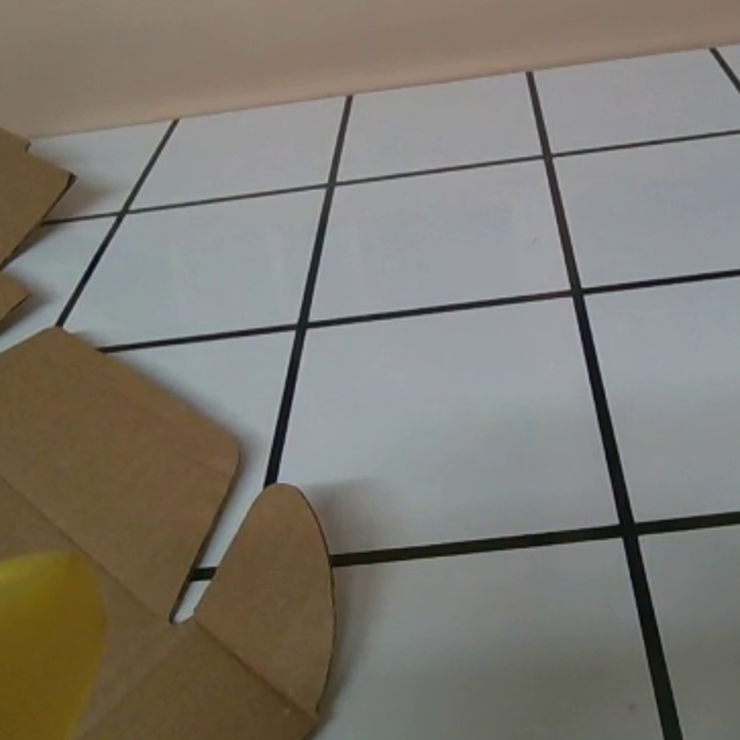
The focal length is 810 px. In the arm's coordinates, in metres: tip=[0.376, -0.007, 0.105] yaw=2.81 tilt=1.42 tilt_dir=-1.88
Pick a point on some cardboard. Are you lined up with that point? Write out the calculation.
Cardboard: pixel (41, 449)
Going straight down, the gripper lands: below the picture
Error right in the picture ~ -0.157 m
Error up in the picture ~ 0.126 m
Picture right, in the arm's axes = (cos(yaw), sin(yaw)) = (cos(2.81), sin(2.81)) = (-0.946, 0.326)
Picture up, in the arm's axes = (-sin(yaw), cos(yaw)) = (-0.326, -0.946)
Move = error right * picture right + error up * picture up = -0.157 * (-0.946, 0.326) + 0.126 * (-0.326, -0.946) = (0.107, -0.170) m
New position = tip + move = (0.376, -0.007) + (0.107, -0.170) = (0.483, -0.177) m
Length of the move = sqrt(0.107**2 + (-0.170)**2) = 0.201 m
Lined up (within 0.02 m)? 0.201 >= 0.02, so no
